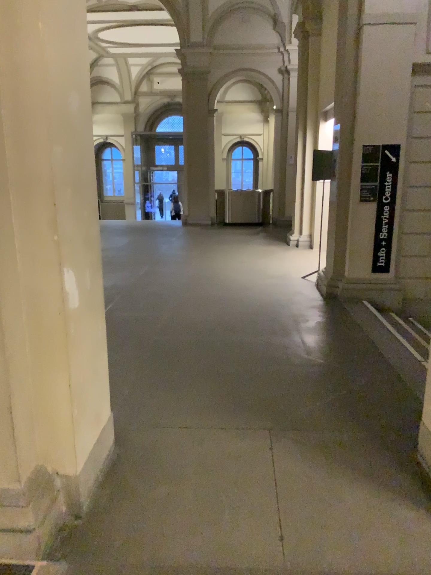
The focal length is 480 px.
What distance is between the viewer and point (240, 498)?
7.65ft

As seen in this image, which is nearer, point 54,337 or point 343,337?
point 54,337

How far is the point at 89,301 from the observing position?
92.3 inches

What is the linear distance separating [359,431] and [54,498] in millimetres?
1792

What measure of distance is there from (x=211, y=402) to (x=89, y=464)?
120 centimetres

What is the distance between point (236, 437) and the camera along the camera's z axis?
2.87 metres

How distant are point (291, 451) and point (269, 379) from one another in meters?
0.95

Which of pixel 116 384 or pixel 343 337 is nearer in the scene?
pixel 116 384

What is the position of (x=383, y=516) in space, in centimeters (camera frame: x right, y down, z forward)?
(78, 108, 220)

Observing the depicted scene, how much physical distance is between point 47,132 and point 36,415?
3.88 feet

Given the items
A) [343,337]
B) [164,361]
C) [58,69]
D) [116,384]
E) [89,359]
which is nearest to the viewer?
[58,69]

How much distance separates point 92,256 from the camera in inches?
92.8

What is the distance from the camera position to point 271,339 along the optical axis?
450cm

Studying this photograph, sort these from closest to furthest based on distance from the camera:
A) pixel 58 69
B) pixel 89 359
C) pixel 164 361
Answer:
1. pixel 58 69
2. pixel 89 359
3. pixel 164 361

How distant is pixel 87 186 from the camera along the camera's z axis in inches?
90.9

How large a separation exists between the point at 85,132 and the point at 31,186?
1.81 ft

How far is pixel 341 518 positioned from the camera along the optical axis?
86.3 inches

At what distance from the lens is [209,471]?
255 centimetres

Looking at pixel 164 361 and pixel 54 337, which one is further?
pixel 164 361

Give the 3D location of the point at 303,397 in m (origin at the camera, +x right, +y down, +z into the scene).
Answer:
(0.62, 0.81, 3.35)

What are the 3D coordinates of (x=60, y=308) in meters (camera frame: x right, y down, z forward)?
(-0.65, 0.11, 2.01)

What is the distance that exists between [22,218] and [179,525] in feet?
4.91

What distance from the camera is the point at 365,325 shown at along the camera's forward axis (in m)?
4.90
